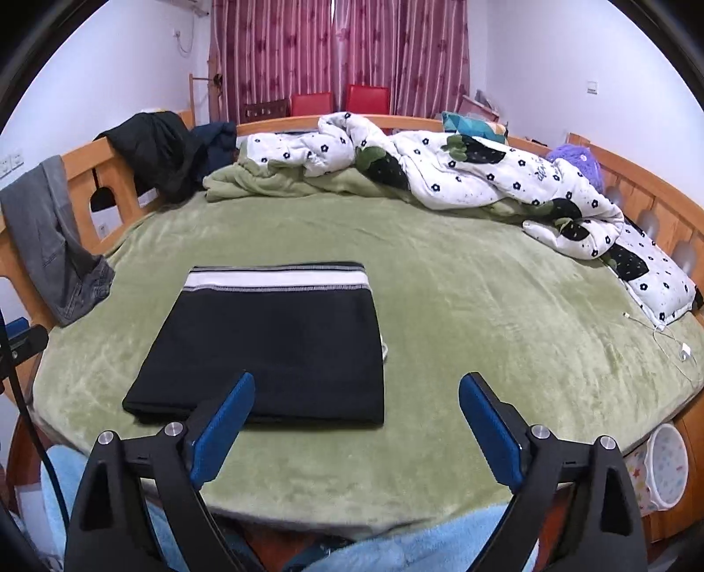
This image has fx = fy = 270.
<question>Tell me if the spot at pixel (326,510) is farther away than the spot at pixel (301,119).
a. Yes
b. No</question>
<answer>b</answer>
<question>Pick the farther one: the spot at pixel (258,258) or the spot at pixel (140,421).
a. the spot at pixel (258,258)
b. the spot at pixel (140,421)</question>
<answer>a</answer>
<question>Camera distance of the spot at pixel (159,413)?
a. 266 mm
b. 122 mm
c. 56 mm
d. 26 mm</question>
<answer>a</answer>
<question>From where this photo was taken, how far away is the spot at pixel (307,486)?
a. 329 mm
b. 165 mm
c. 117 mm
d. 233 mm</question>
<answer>d</answer>
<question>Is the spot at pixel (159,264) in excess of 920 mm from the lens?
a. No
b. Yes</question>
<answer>a</answer>
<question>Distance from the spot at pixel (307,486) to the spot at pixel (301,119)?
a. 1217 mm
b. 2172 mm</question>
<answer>a</answer>
